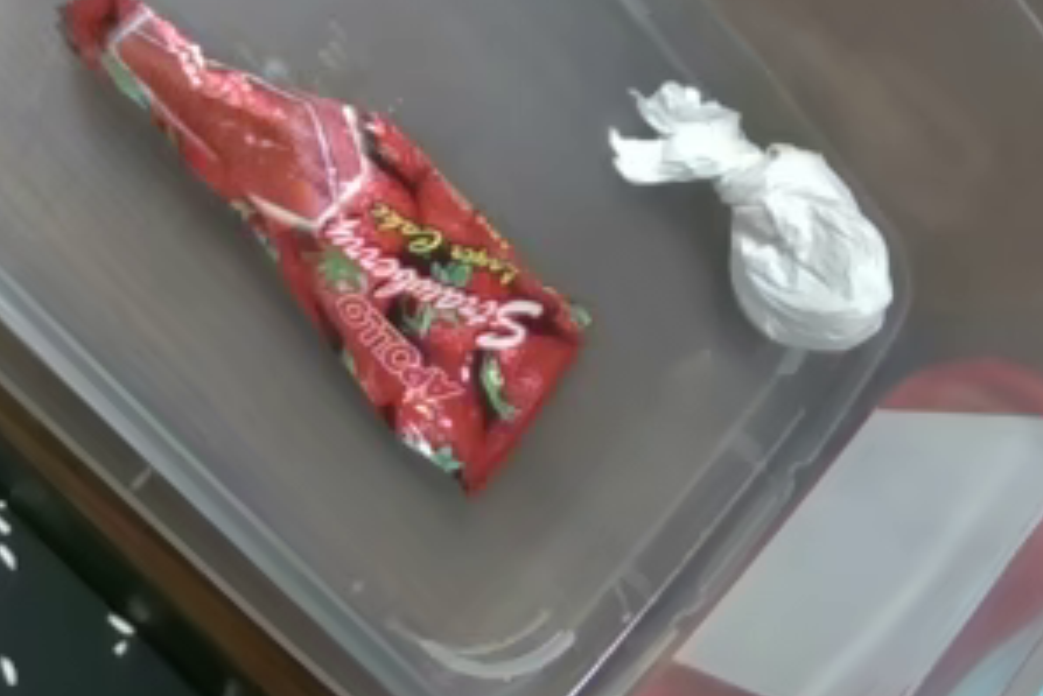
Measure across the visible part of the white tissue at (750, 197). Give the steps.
Real span ≈ 7.9 cm
Opposite edges: (656, 91), (872, 335)
Apparent span = √((872 - 656)² + (335 - 91)²) = 326 px
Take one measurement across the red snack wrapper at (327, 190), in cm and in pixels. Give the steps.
Real span ≈ 4.1 cm
Opposite edges: (267, 251), (391, 128)
Apparent span = √((391 - 267)² + (251 - 128)²) = 175 px
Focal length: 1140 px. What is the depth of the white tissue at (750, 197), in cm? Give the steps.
Depth = focal length · real span / apparent span = 1140 · 7.9 / 326 = 27.6 cm
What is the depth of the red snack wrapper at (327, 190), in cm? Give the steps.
Depth = focal length · real span / apparent span = 1140 · 4.1 / 175 = 26.7 cm
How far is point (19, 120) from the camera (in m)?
0.248
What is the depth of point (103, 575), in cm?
24.8
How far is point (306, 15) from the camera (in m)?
0.269
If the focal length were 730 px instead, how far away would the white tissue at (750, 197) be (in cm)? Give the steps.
Depth = focal length · real span / apparent span = 730 · 7.9 / 326 = 17.7 cm
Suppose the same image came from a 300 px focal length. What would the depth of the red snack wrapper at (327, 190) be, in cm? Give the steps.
Depth = focal length · real span / apparent span = 300 · 4.1 / 175 = 7.0 cm
